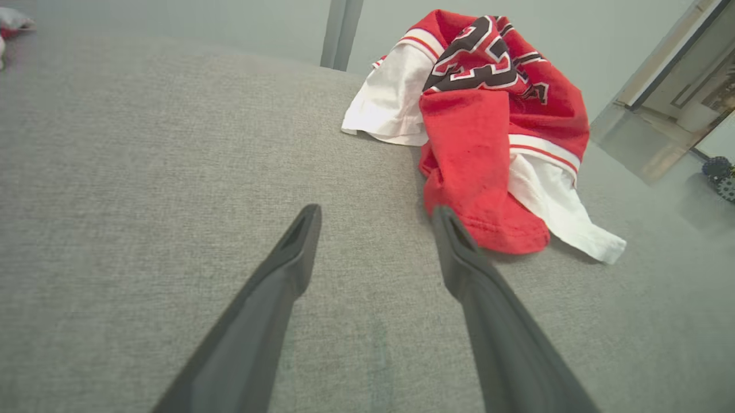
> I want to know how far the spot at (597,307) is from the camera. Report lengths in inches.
Approx. 8.0 in.
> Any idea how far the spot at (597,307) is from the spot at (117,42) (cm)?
Approx. 46.4 cm.
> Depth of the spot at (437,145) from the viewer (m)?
Approx. 0.206 m.
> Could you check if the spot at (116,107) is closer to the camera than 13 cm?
No.
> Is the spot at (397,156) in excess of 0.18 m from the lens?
Yes.
